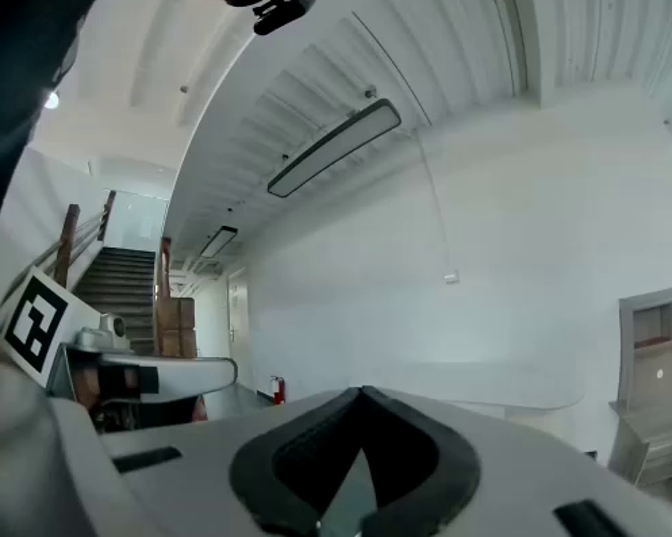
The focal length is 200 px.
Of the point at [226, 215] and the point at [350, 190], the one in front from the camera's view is the point at [350, 190].
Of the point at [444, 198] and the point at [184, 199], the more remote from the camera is the point at [184, 199].
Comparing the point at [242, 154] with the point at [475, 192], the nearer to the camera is the point at [475, 192].
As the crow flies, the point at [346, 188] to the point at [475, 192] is 1.02 m.
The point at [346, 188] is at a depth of 1.69 m.
